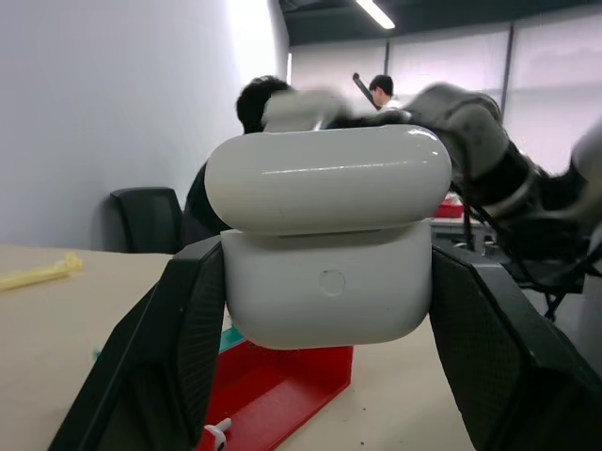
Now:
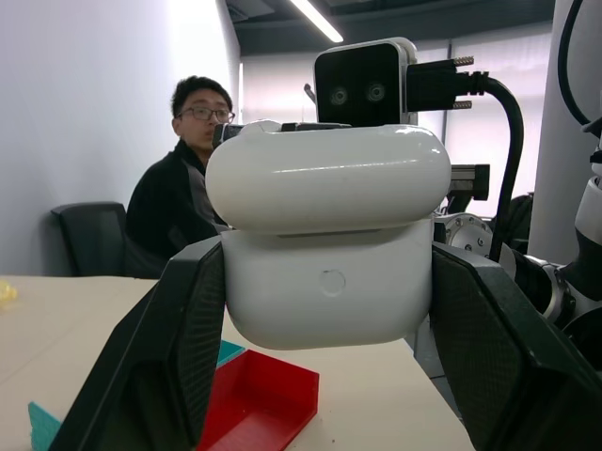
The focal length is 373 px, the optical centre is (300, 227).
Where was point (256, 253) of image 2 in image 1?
moved
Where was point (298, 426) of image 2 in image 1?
[331, 393]
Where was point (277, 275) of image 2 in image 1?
moved
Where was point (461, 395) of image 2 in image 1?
on the gripper
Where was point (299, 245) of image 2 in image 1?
moved
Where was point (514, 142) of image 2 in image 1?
moved
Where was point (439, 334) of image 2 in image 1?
on the gripper
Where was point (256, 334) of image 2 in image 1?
on the gripper
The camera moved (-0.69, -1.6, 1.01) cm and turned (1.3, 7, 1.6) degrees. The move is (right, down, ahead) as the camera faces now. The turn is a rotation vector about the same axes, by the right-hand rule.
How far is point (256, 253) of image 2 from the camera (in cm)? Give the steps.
Match in image 1: it moved, so can't triangulate
Depth by eye ≈ 8.8 cm
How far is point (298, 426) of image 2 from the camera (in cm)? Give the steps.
Match in image 1: (331, 393)
Lens distortion: small
With the camera's turn undone = (331, 393) rotated by (-1.3, -7, -1.6) degrees = (290, 402)
Parallax in y = 402 - 426 = -24 px
Pixels from centre = 402 - 227 = 175 px
Depth = (focal length · move down - pixels from centre · move ahead) / parallax = (373 · (-1.6) - 175 · 1.01) / (-24) = (-596.8 - 176.75) / (-24) = -773.55 / (-24) = 32.2 cm
